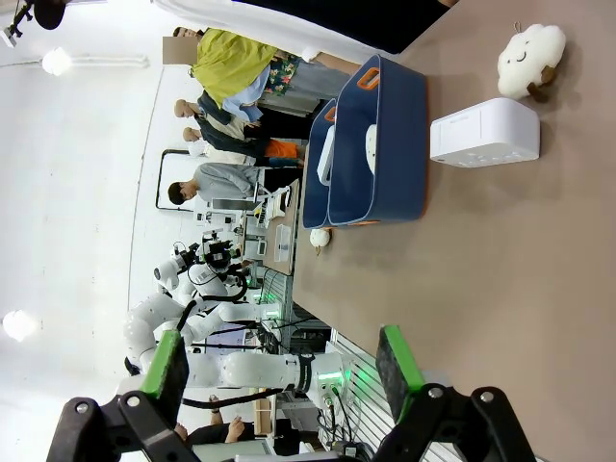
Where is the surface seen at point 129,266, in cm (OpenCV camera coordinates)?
(-260.7, 40.9, 462.6)

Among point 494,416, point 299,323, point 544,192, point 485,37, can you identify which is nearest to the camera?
point 494,416

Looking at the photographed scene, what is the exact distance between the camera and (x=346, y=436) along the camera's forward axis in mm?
1010

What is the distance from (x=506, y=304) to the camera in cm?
33.9

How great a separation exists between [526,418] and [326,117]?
74.4cm

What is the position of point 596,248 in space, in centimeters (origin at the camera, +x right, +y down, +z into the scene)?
(25.4, 1.0, 23.4)

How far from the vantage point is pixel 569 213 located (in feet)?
0.88

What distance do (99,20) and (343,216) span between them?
15.639 ft

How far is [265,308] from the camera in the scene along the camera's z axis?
226.9 cm

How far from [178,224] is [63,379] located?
3.12 meters

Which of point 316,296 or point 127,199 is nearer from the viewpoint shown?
point 316,296

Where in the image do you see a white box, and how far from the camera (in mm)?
(483,131), 298 mm

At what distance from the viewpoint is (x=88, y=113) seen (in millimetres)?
4290

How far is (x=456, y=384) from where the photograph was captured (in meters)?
0.40

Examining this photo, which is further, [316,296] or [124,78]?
[124,78]

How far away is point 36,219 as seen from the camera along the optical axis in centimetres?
402.7

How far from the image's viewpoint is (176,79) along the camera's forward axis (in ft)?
15.77

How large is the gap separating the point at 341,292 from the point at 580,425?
25.20 inches
